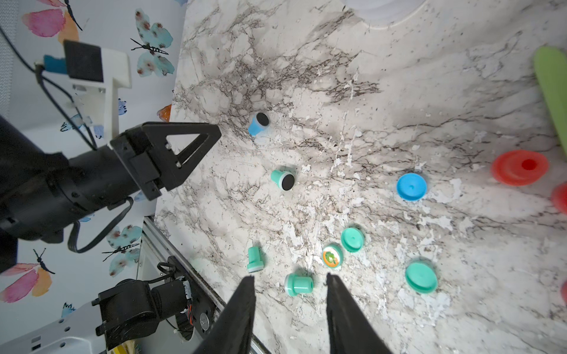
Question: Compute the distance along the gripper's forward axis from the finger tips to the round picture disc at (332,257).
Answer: ~11.6 centimeters

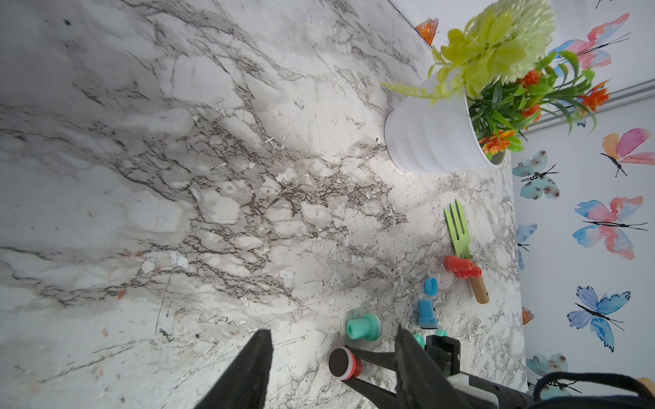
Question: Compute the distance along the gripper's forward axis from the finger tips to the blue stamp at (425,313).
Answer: ~16.8 centimeters

